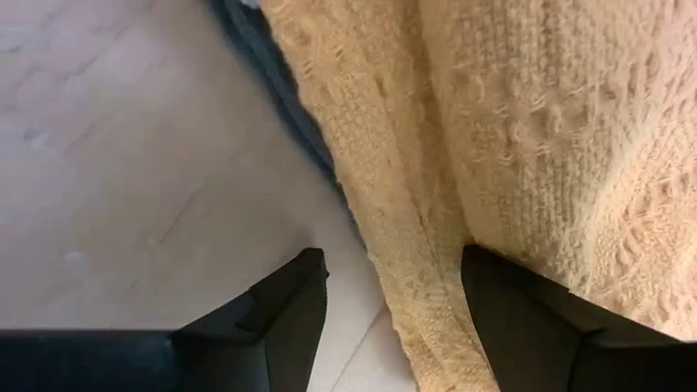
What's the distance to the point at 76,353 from the camera position? 1.4 inches
what is distance between the point at 455,342 and the point at 340,274 1.8 inches
Is the point at 455,342 in excess of 10 inches from the lens? no
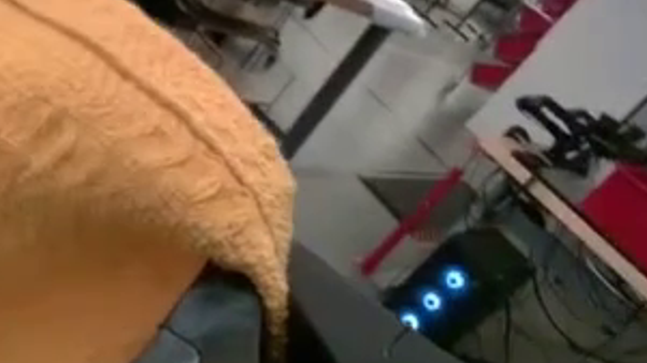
What's the distance to the point at 501,213 from the camera position? 133.2 inches
what is distance between the point at 501,213 and the point at 594,361 28.3 inches
Is the point at 233,20 in excess of 220 inches from the lens? no
